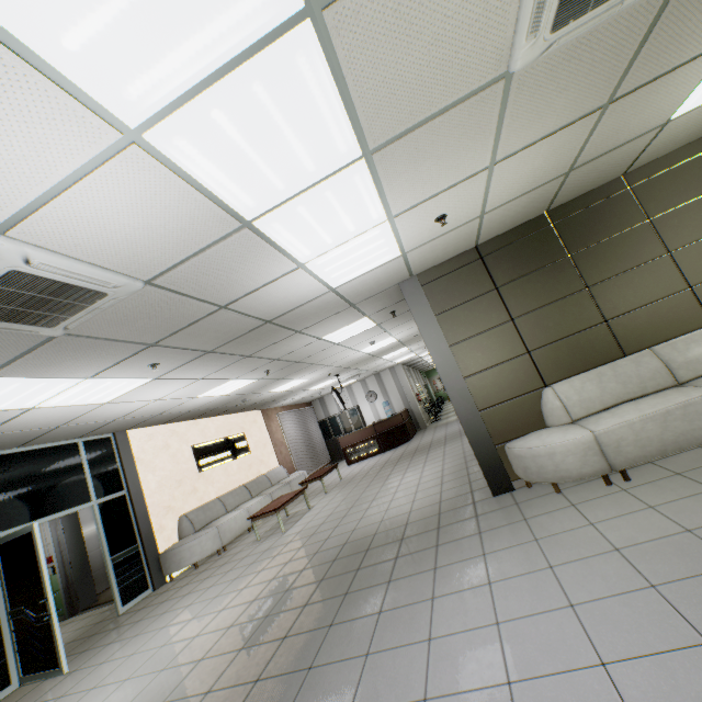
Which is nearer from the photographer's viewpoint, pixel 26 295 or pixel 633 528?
pixel 26 295

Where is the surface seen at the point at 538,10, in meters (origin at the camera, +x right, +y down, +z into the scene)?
(0.97, -1.77, 1.82)

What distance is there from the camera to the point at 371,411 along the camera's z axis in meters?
17.4

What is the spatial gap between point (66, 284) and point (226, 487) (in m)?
8.88

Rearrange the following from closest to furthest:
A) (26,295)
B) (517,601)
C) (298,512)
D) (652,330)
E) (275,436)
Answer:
(26,295)
(517,601)
(652,330)
(298,512)
(275,436)

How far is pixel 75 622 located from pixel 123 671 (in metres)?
4.55

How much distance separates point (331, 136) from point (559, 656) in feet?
10.9

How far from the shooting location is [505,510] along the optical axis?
4176 millimetres

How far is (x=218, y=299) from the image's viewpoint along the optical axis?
3625 mm

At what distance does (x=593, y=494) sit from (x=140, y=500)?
8.14 metres

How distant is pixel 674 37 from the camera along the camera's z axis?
2.49 m

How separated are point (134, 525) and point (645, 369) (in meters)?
9.16

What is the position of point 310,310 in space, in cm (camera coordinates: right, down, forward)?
(-57, -57, 502)

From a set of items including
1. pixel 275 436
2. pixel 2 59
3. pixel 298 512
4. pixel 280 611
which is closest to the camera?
pixel 2 59

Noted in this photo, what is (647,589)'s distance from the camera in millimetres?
2205

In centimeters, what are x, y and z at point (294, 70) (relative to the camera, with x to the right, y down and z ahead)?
(-27, -135, 169)

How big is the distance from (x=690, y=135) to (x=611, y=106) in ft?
7.56

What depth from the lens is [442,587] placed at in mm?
3123

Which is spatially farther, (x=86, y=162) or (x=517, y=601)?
(x=517, y=601)

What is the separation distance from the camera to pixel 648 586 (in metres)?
2.23

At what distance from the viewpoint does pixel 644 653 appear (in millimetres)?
1814

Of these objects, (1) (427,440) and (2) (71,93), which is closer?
(2) (71,93)

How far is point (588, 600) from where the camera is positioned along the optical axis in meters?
2.31
